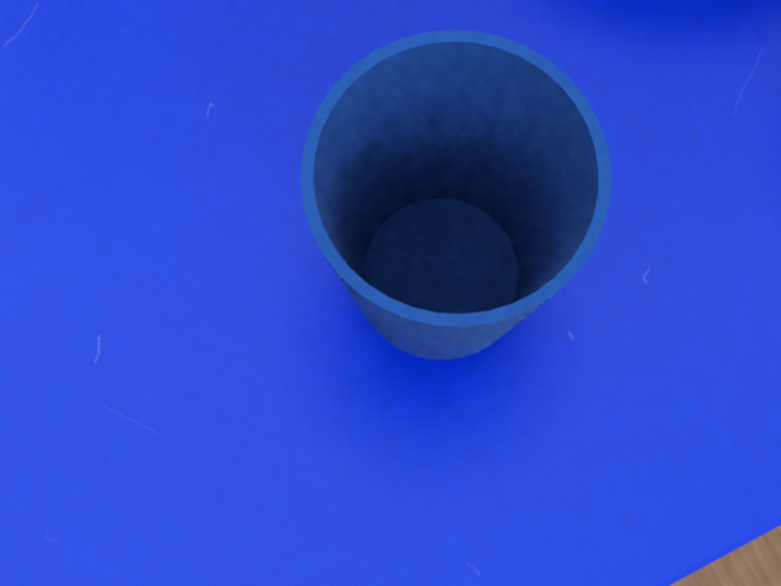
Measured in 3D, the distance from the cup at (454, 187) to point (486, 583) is 114 millimeters.
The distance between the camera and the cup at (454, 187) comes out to 439 millimeters.
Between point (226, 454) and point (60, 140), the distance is 109 millimeters.
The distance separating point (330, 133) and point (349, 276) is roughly 38 millimeters.
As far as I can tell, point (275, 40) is 463 millimeters from the camera.
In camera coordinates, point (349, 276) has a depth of 346 millimeters.
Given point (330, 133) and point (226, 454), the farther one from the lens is point (226, 454).
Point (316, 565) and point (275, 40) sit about 160 millimeters from each other.
